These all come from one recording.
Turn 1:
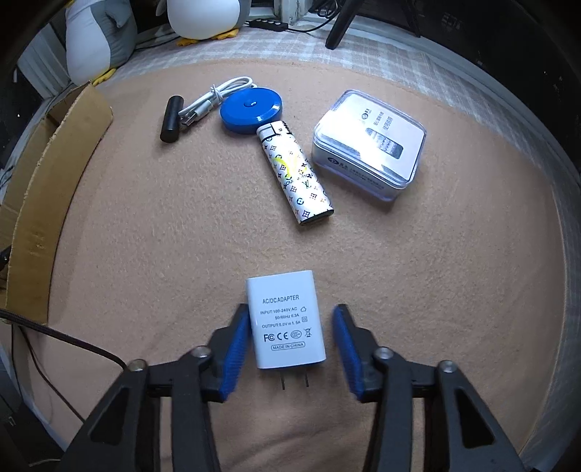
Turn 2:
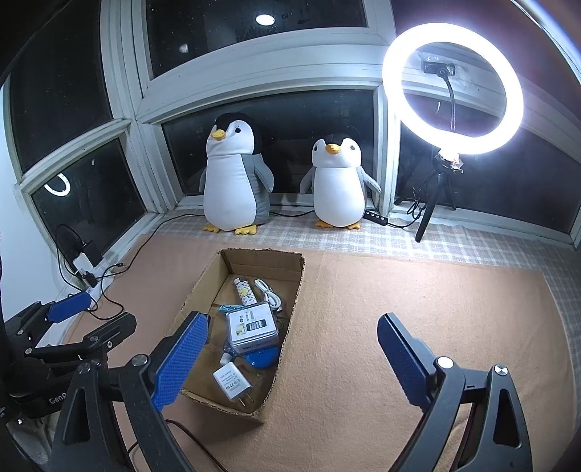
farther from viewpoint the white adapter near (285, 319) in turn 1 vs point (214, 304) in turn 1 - point (214, 304) in turn 1
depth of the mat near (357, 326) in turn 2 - 33.1 cm
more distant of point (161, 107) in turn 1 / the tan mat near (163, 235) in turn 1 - point (161, 107) in turn 1
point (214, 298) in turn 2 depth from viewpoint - 39.7 cm
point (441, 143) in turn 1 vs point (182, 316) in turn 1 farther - point (441, 143) in turn 1
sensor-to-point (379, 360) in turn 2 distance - 28.3 cm
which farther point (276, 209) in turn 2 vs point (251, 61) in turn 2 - point (276, 209) in turn 2
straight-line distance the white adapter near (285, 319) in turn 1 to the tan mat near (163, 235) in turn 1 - 10.4 cm
